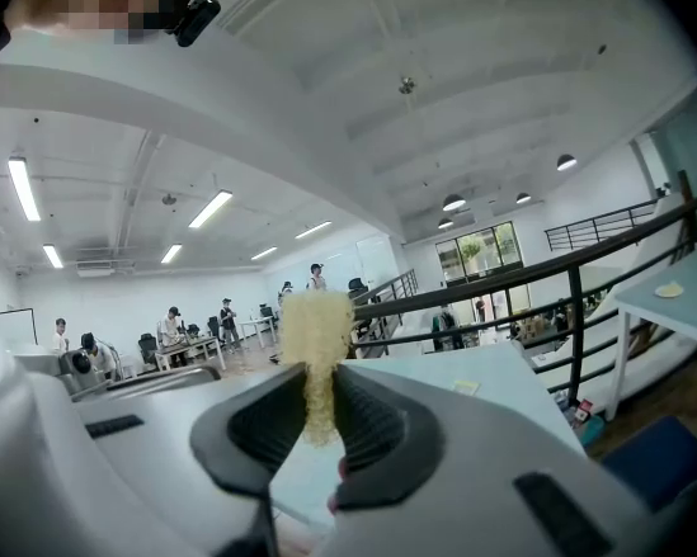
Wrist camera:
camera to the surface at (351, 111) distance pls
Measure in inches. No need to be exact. Depth: 92 in.
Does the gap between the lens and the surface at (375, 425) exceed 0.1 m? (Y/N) N
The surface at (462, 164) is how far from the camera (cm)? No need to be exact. 417 cm, roughly.
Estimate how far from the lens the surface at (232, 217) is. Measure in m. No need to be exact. 4.05 m.
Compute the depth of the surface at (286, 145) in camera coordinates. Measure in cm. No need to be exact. I'd estimate 126 cm.
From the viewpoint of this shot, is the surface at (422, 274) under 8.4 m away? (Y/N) Y
